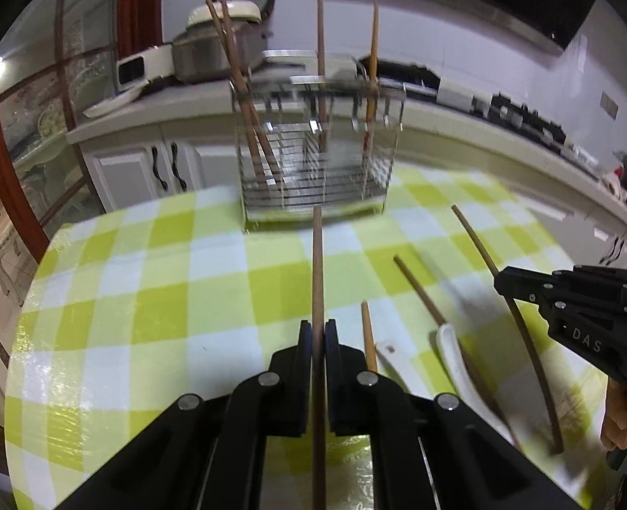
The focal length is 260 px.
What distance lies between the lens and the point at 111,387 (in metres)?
0.140

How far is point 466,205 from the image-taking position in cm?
33.3

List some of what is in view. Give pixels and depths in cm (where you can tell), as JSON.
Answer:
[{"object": "long dark wooden chopstick", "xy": [317, 274]}, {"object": "wire metal utensil rack", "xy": [315, 156]}, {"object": "yellow-and-white checked tablecloth", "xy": [151, 283], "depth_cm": 21.5}]

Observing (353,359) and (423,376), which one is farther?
(423,376)

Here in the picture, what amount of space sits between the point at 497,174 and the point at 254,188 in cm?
49.4

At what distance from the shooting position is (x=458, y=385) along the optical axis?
0.154 metres

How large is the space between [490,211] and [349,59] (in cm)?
78.1

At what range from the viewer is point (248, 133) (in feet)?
0.621

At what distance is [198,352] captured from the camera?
0.173m

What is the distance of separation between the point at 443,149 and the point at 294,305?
418 mm

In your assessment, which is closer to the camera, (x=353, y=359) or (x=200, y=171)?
(x=353, y=359)

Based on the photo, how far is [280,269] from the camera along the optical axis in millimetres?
234

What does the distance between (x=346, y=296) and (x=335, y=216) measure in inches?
4.26

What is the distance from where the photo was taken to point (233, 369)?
0.166m

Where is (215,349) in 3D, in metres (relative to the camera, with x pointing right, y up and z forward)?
(-0.074, -0.070, 0.176)

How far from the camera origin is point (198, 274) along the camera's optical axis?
22.6 cm

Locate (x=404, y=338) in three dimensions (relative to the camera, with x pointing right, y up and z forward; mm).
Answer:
(71, -65, 188)
